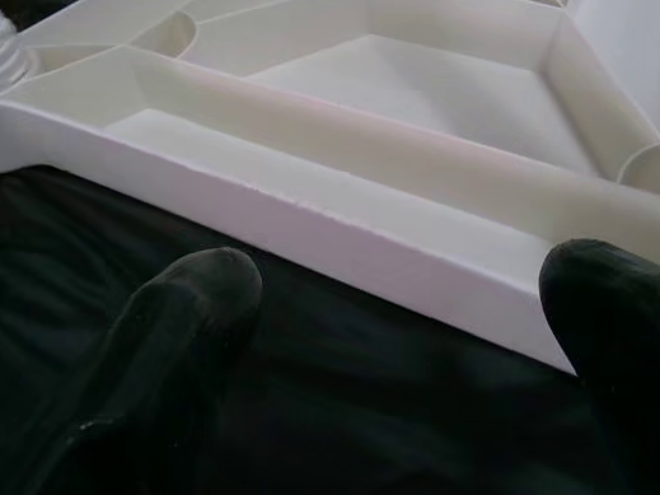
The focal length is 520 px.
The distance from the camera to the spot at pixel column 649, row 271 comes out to 7.2 cm.
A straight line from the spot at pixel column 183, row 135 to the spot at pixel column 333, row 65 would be 7.6 cm long.
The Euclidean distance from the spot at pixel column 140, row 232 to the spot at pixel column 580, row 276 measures 14.7 cm.
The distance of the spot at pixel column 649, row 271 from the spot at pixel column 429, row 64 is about 18.0 cm.
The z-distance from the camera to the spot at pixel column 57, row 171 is 20.4 cm.
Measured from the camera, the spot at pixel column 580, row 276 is 8.2 cm away.
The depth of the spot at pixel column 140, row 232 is 18.3 cm.
